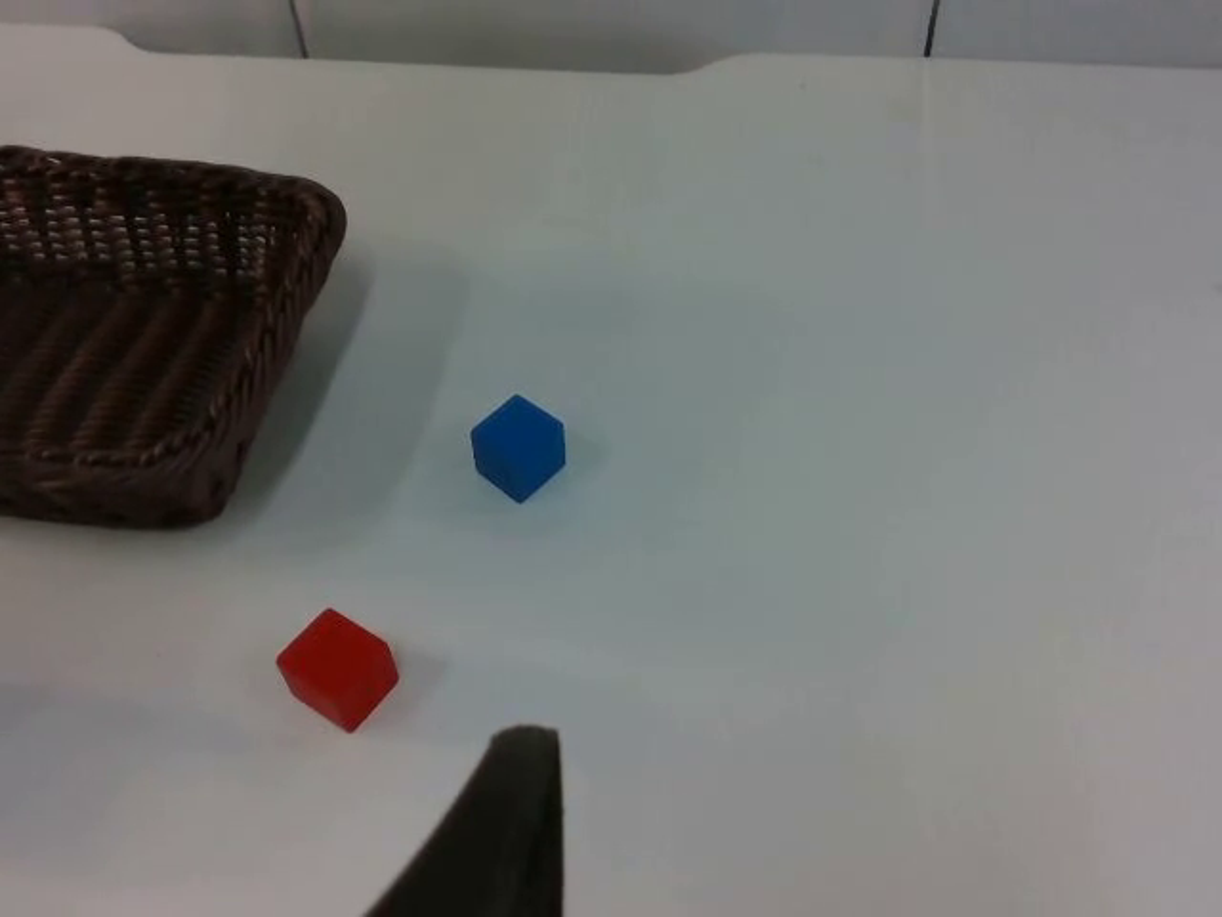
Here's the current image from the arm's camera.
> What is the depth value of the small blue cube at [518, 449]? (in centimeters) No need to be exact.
Its depth is about 49 centimeters.
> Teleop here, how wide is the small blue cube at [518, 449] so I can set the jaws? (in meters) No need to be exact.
0.04 meters, roughly.
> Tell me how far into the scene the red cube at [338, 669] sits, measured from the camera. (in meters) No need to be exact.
That's 0.42 meters.
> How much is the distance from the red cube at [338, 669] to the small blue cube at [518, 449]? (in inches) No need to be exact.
About 5 inches, straight-line.
